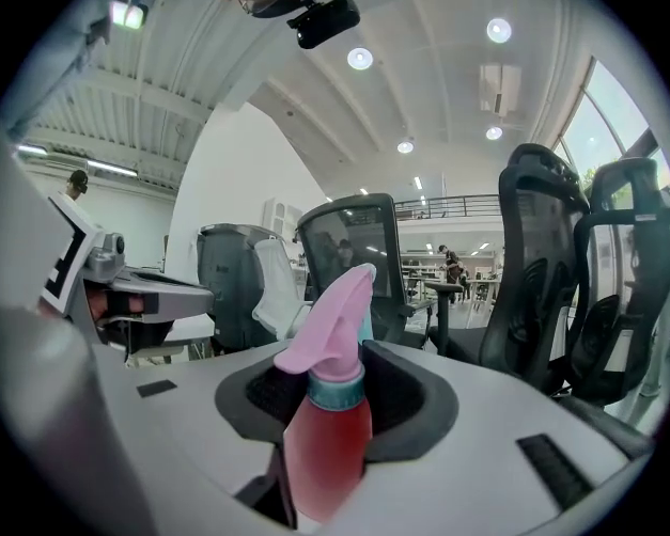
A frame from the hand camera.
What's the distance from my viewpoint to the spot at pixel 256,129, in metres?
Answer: 1.970 metres.
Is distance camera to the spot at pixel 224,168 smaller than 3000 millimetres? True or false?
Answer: True.
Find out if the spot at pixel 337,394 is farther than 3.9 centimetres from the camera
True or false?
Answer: True.
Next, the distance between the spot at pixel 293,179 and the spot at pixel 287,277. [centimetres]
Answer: 278.8 centimetres.
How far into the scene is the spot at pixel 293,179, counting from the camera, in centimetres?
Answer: 288.7 centimetres.
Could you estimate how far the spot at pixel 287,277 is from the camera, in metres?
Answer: 0.813 metres.
